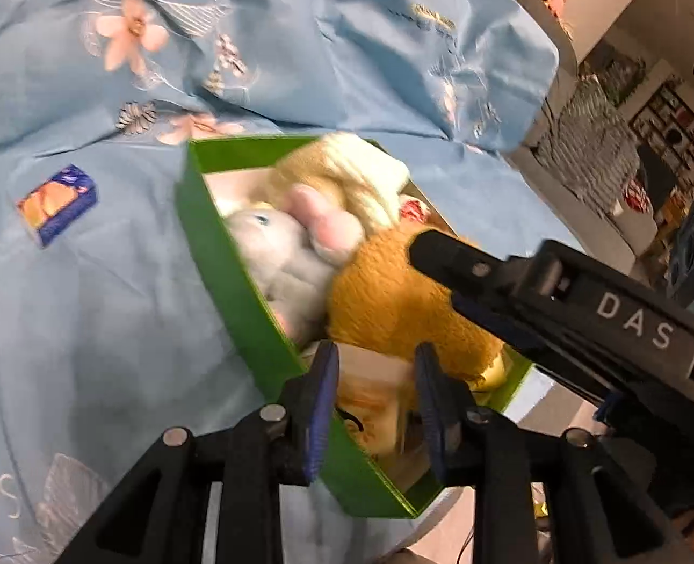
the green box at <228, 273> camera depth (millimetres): 186
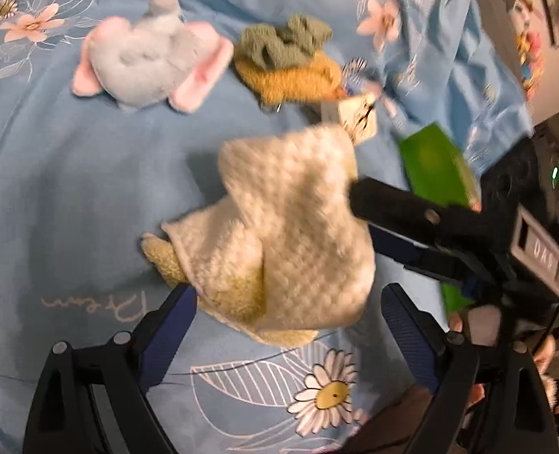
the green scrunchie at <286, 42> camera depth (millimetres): 192
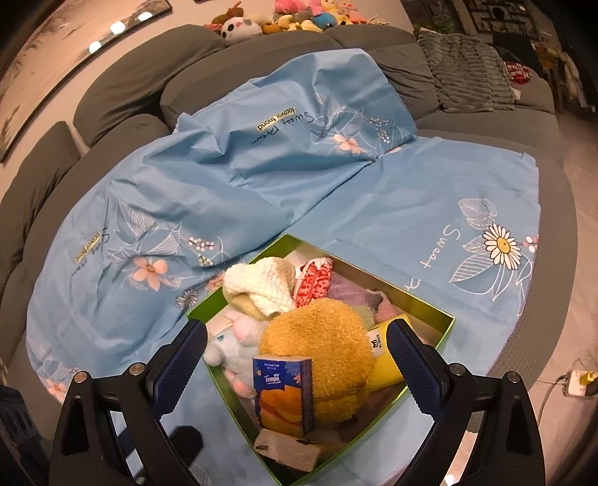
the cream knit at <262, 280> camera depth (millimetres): 247
